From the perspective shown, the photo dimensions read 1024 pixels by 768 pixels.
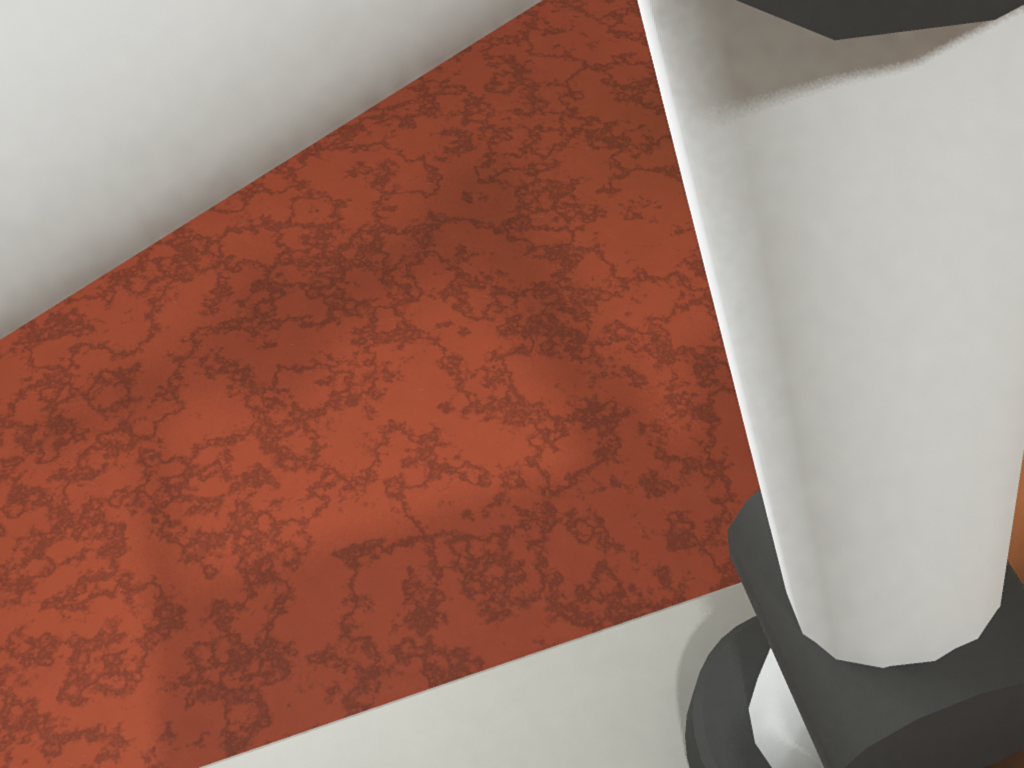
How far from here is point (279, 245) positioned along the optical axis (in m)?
1.676

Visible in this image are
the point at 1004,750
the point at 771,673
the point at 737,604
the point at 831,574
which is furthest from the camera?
the point at 737,604

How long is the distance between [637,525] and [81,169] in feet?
3.980

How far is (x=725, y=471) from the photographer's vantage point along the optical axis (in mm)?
1369

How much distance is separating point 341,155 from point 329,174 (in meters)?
0.058

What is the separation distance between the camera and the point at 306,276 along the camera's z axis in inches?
64.01

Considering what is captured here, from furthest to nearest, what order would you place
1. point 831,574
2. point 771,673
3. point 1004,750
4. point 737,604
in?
point 737,604 → point 771,673 → point 1004,750 → point 831,574

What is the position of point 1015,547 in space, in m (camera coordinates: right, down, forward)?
(0.224, 0.073, 0.447)

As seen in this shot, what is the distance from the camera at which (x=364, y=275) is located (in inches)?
64.07

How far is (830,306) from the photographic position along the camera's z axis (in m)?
0.189

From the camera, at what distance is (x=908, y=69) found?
0.471ft

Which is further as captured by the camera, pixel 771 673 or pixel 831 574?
pixel 771 673

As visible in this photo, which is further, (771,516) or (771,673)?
(771,673)

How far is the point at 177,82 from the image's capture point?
0.428 ft

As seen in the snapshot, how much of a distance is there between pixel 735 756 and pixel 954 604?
7.36 inches

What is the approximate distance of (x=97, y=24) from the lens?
0.124 metres

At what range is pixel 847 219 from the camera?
6.61 inches

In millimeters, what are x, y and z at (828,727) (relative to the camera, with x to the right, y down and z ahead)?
(109, 119, 347)

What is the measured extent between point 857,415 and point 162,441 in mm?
1318

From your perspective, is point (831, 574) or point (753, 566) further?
point (753, 566)

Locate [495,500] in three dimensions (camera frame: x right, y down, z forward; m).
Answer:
(-0.022, 0.155, 1.338)

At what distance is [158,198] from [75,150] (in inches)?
0.60

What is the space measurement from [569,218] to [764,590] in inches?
54.59
